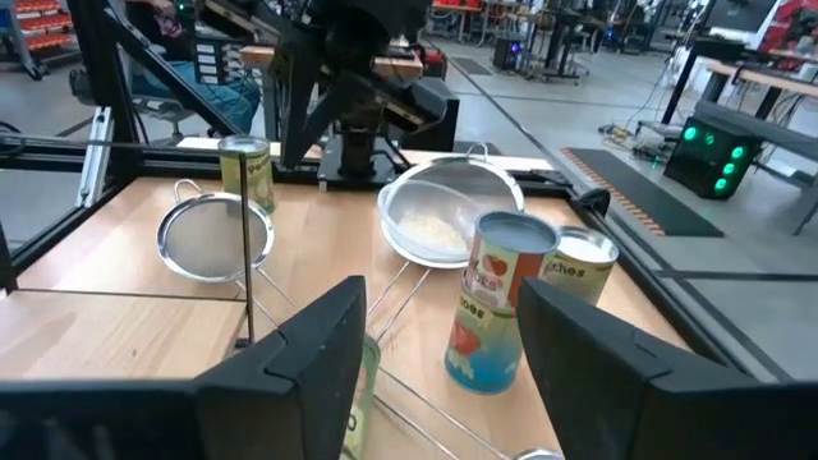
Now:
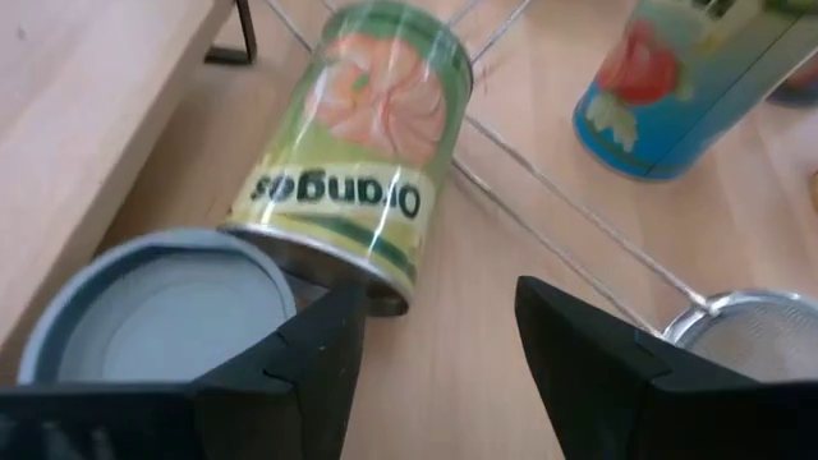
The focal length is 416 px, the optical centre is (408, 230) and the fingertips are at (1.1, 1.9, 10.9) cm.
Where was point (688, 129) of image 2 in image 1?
[494, 365]
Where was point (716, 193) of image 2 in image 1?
[525, 398]
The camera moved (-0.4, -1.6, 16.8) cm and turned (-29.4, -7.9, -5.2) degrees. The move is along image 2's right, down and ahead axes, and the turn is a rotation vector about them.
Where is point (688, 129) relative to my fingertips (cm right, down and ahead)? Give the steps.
Match in image 1: (494, 365)
Lens distortion: small
Corrected for the turn = (494, 365) rotated by (29.4, 7.9, 5.2) degrees = (550, 157)
Shift in x = 550 - 688 = -138 px
Pixels from centre = 550 - 408 = 142 px
Depth = (focal length · move right - pixels from centre · move ahead) / shift = (416 · (-0.4) - 142 · 16.8) / (-138) = (-166.4 - 2385.6) / (-138) = -2552 / (-138) = 18.5 cm
Right of the camera ≈ 12.6 cm
Down from the camera ≈ -4.6 cm
From the fingertips = (right, down, depth) - fingertips = (12.6, -4.6, 18.5) - (1.1, 1.9, 10.9) = (11.5, -6.5, 7.6) cm
Between the fingers? no
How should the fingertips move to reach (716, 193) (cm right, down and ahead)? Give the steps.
Match in image 1: (525, 398)
Lens distortion: small
Corrected for the turn = (525, 398) rotated by (29.4, 7.9, 5.2) degrees = (574, 190)
Shift in x = 574 - 716 = -142 px
Pixels from centre = 574 - 408 = 166 px
Depth = (focal length · move right - pixels from centre · move ahead) / shift = (416 · (-0.4) - 166 · 16.8) / (-142) = (-166.4 - 2788.8) / (-142) = -2955.2 / (-142) = 20.8 cm
Right of the camera ≈ 15.6 cm
Down from the camera ≈ -1.9 cm
From the fingertips = (right, down, depth) - fingertips = (15.6, -1.9, 20.8) - (1.1, 1.9, 10.9) = (14.5, -3.8, 9.9) cm
Between the fingers? no
